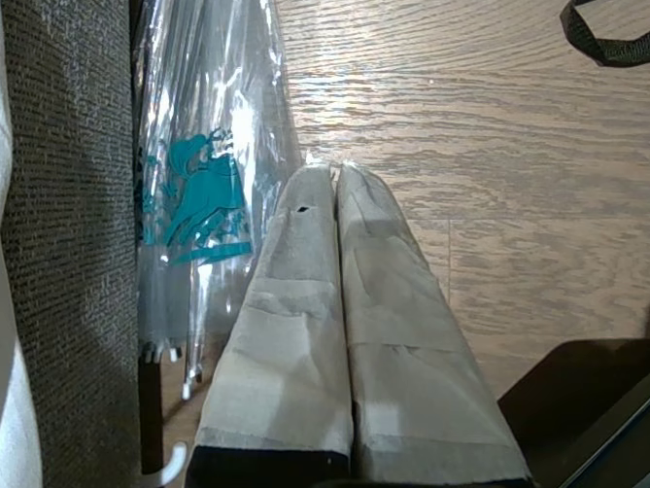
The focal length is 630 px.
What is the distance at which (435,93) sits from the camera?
567mm

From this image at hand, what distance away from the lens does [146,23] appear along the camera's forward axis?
0.52 metres

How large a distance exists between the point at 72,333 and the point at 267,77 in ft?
0.93

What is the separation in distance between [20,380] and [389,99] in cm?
40.9

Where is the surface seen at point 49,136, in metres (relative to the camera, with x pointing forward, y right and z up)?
(0.292, -0.133, 0.052)

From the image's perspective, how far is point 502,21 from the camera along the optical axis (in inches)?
22.11

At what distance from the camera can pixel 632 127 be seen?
57.4 centimetres

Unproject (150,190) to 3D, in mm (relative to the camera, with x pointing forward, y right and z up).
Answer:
(485, -137, 42)

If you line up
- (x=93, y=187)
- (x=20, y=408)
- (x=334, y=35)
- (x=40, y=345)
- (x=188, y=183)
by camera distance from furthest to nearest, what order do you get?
(x=334, y=35) → (x=188, y=183) → (x=93, y=187) → (x=40, y=345) → (x=20, y=408)

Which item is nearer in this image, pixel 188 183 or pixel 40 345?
pixel 40 345

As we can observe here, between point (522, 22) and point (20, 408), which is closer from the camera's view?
point (20, 408)

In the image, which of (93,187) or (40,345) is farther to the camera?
(93,187)

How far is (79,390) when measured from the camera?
0.34 meters

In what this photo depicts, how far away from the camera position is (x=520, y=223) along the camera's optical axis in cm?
58.0

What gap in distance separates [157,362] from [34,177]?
0.32 meters

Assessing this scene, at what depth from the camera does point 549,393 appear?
59.7cm

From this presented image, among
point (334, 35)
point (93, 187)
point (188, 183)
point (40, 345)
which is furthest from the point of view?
point (334, 35)

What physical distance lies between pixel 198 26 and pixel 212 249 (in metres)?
0.19

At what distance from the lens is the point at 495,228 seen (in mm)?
580

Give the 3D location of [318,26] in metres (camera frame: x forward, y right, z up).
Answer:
(0.558, -0.006, 0.195)

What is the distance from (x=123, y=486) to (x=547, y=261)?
15.78 inches

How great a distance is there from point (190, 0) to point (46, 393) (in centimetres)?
34.6

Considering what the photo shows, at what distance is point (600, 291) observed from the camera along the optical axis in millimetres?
589
